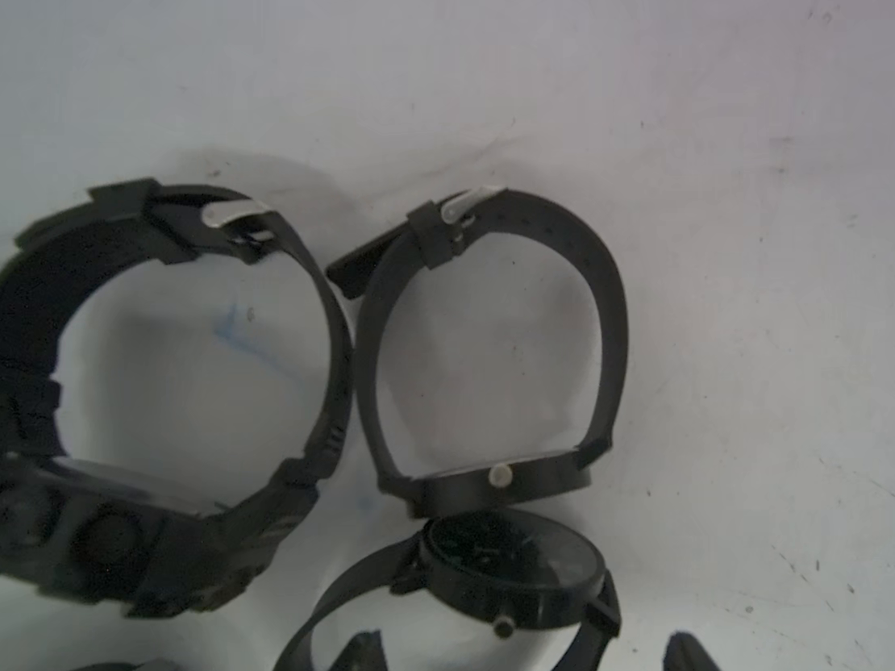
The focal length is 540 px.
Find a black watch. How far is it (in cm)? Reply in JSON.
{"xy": [26, 514], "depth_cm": 8.5}
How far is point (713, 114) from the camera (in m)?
0.15
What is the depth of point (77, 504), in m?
0.09
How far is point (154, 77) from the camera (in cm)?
13.6
